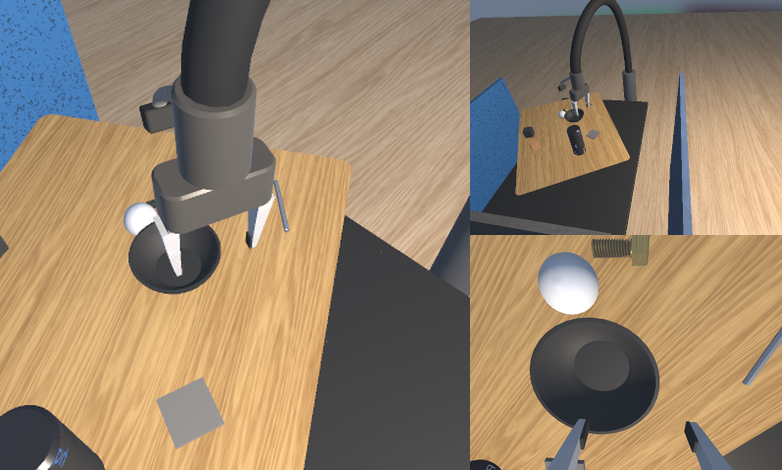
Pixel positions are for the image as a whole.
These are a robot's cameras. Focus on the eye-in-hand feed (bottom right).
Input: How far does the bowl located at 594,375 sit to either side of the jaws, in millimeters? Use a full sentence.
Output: The sideways correction needed to align the end effector with the bowl located at 594,375 is 39 mm left.
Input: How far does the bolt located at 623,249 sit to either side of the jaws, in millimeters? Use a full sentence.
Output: The sideways correction needed to align the end effector with the bolt located at 623,249 is 11 mm left.
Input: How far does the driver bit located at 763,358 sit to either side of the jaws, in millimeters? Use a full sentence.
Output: The sideways correction needed to align the end effector with the driver bit located at 763,358 is 108 mm right.
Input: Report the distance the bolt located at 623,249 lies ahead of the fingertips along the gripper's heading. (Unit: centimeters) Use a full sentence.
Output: The fingertips would draw level with the bolt located at 623,249 after a forward move of 2.9 cm.
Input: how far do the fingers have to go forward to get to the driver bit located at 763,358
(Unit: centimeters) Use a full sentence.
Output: Projected onto the approach axis, the distance from the fingertips to the driver bit located at 763,358 comes to 3.1 cm.
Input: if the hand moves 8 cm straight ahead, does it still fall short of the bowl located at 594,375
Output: nope
